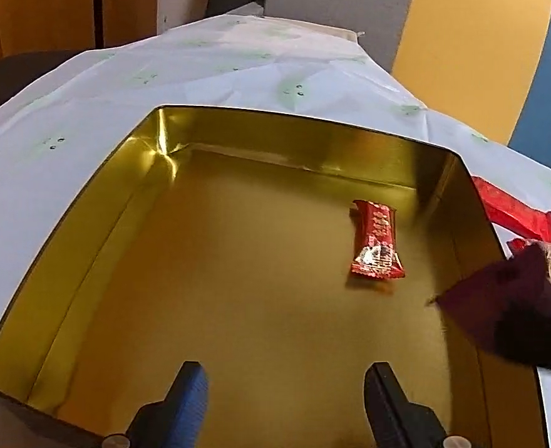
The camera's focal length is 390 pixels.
<question>Estimate depth: the point at [154, 69]. Report lengths in centimeters. Just the number.</question>
<answer>51.4</answer>
<question>How far does the camera sit from the white-clothed table at [55, 155], in centimeters? Just the number.</question>
<answer>34.3</answer>
<question>How far is the point at [218, 312] from where the picture was taken, in centimeters? Just the number.</question>
<answer>23.3</answer>
<question>Determine whether the point at [313, 377] or the point at [436, 311] is closer to the camera.</question>
<answer>point at [313, 377]</answer>
<question>Compute the depth of the point at [370, 225] in camera coordinates. Report lengths in centimeters. Just the number.</question>
<answer>27.3</answer>
<question>The point at [409, 31] vs the point at [542, 267], which is nearer the lens?</question>
<answer>point at [542, 267]</answer>
<question>Estimate the distance that separates the point at [436, 311] and the point at [542, 267]. Report lengths in centimeters. Just the number.</question>
<answer>14.6</answer>
